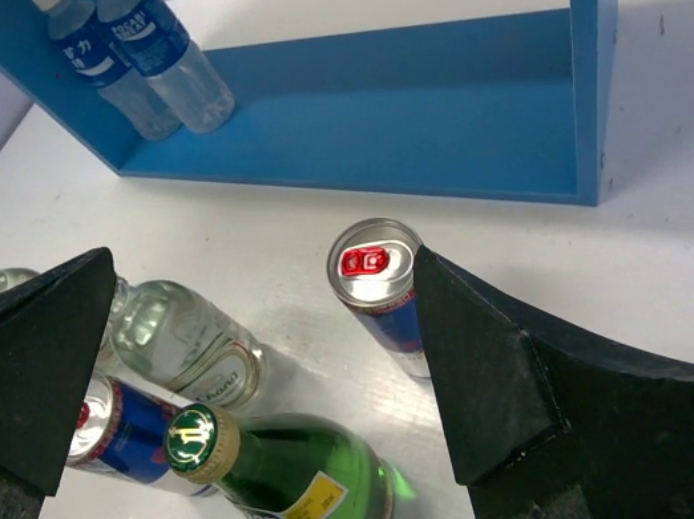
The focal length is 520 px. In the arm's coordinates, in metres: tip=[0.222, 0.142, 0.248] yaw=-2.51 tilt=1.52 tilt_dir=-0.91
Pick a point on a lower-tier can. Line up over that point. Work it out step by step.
Lower-tier can: pixel (118, 436)
Going straight down, the gripper lands at: (451, 438)
Gap right in the picture ≈ -0.160 m
Gap up in the picture ≈ -0.008 m
Picture right, in the arm's axes = (cos(yaw), sin(yaw)) = (cos(-2.51), sin(-2.51)) = (-0.807, -0.590)
Picture up, in the arm's axes = (-sin(yaw), cos(yaw)) = (0.590, -0.807)
Move = gap right × picture right + gap up × picture up = -0.160 × (-0.807, -0.590) + (-0.008) × (0.590, -0.807) = (0.124, 0.101) m
Target = tip + move = (0.222, 0.142) + (0.124, 0.101) = (0.346, 0.243) m
Distance to move = √(0.124² + 0.101²) = 0.160 m
Lined up before moving (within 0.02 m)? 0.160 ≥ 0.02, so no
